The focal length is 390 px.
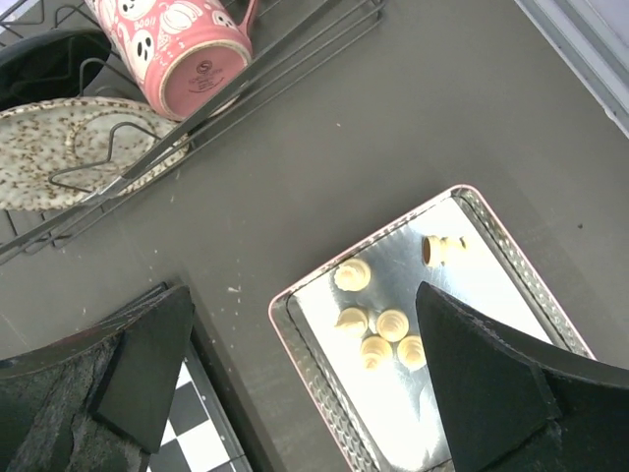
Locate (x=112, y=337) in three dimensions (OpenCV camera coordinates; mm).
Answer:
(-47, 23, 90)

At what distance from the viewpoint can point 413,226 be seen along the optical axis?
30.7 cm

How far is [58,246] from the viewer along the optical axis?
1.271ft

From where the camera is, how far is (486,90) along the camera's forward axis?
30.4 centimetres

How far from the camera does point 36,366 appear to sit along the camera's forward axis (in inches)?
2.80

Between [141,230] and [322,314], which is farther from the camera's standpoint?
[141,230]

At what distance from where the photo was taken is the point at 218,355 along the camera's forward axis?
0.34m

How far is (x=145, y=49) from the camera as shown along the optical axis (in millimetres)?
251

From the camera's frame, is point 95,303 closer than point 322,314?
No

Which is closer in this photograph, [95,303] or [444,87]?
[444,87]

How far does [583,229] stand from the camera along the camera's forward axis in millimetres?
283

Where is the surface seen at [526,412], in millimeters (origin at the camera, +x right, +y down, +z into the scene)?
(41, 34, 74)

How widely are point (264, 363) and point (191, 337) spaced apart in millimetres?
73

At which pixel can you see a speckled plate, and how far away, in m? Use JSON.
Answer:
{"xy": [59, 147], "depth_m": 0.295}

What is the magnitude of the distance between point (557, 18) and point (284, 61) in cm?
22.1

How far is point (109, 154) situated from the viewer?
0.992 feet

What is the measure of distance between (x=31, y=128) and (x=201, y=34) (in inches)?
5.57

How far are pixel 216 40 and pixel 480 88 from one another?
0.20 meters
